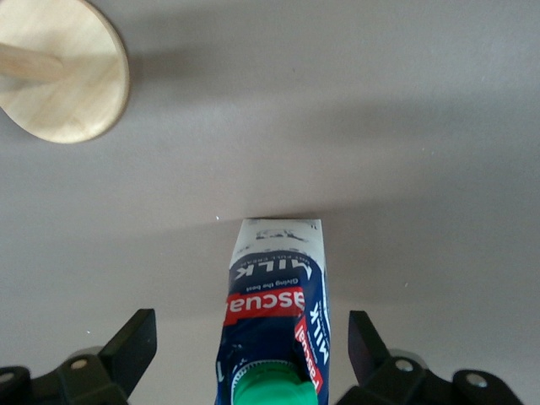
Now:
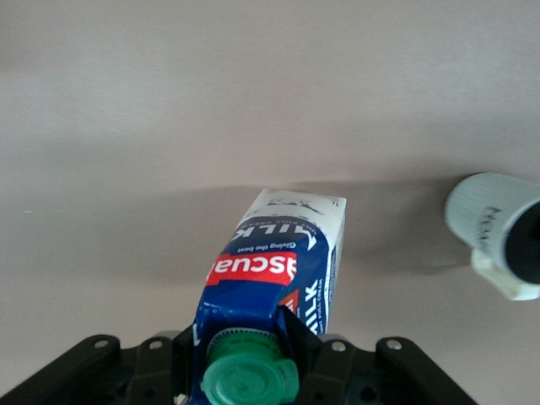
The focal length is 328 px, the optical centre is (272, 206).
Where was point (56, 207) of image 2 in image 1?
[342, 240]
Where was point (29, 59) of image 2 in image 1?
[342, 74]
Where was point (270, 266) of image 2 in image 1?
moved
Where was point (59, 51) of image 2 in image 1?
[379, 63]
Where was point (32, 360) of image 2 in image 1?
out of view
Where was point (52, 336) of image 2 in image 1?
hidden
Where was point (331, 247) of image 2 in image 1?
moved
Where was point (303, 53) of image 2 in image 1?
out of view
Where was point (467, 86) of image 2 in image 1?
out of view
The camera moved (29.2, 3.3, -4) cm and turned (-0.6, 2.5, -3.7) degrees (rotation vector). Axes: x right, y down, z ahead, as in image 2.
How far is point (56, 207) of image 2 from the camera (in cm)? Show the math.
Match in image 1: (342, 240)
Lens distortion: small
With the camera's turn undone = (342, 240) rotated by (0.6, -2.5, 3.7) degrees = (325, 240)
Parallax in x = 325 − 56 = 269 px
Pixels from centre = 325 − 272 = 53 px
Depth = (focal length × move right − pixels from centre × move ahead) ÷ parallax = (328 × 29.2 − 53 × (-4)) ÷ 269 = (9577.6 − (-212)) ÷ 269 = 9789.6 ÷ 269 = 36.4 cm
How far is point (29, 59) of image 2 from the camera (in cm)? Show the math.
Match in image 1: (342, 74)
Lens distortion: small
With the camera's turn undone = (342, 74) rotated by (0.6, -2.5, 3.7) degrees = (336, 76)
Parallax in x = 336 − 29 = 307 px
Pixels from centre = 336 − 272 = 64 px
Depth = (focal length × move right − pixels from centre × move ahead) ÷ parallax = (328 × 29.2 − 64 × (-4)) ÷ 307 = (9577.6 − (-256)) ÷ 307 = 9833.6 ÷ 307 = 32.0 cm
